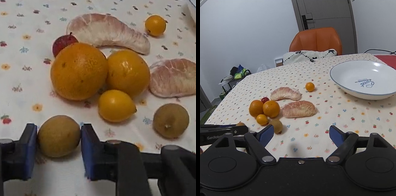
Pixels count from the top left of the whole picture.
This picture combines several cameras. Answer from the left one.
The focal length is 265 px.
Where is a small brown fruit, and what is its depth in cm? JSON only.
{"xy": [58, 136], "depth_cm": 14.7}
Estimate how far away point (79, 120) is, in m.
0.193
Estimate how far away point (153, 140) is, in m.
0.189
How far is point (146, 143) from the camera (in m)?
0.186
